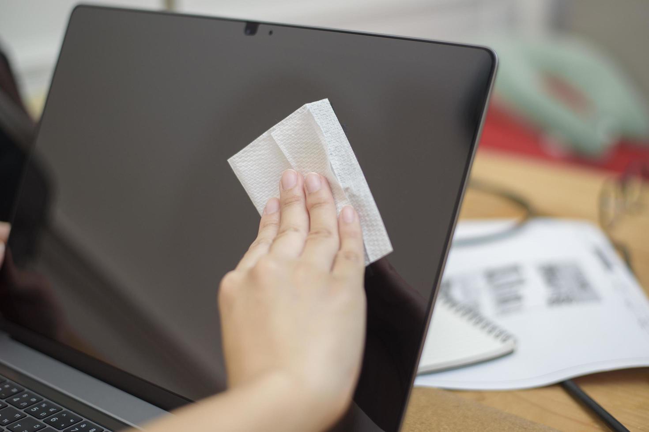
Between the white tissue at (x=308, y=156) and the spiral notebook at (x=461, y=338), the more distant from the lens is the spiral notebook.
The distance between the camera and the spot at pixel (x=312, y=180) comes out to 653 mm.
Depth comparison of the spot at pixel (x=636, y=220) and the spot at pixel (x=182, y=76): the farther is the spot at pixel (x=636, y=220).
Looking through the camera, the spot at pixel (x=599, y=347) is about 790 mm away.
